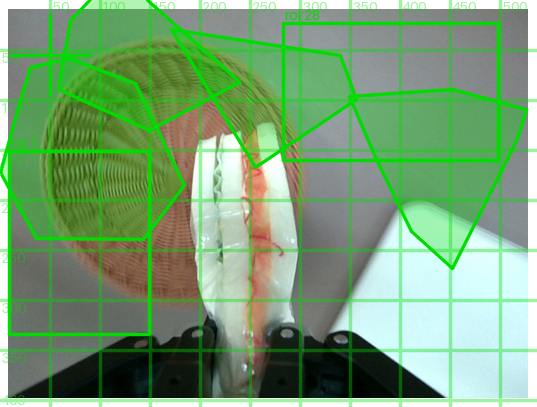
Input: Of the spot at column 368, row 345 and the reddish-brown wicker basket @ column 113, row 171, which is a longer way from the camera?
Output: the reddish-brown wicker basket @ column 113, row 171
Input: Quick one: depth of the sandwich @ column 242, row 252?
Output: about 130mm
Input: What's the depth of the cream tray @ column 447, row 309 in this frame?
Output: about 419mm
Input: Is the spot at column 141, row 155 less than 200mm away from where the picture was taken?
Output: no
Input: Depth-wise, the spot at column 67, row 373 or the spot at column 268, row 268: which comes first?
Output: the spot at column 67, row 373
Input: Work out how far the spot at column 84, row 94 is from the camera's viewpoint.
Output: about 338mm
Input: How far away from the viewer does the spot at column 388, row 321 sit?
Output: about 425mm
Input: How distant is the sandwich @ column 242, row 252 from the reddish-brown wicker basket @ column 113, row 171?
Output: about 319mm
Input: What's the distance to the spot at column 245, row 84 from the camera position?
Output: about 329mm
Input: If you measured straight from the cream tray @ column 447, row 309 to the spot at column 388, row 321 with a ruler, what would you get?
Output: about 80mm
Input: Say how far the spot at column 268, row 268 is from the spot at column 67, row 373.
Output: about 74mm
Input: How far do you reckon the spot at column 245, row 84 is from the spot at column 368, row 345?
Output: about 288mm
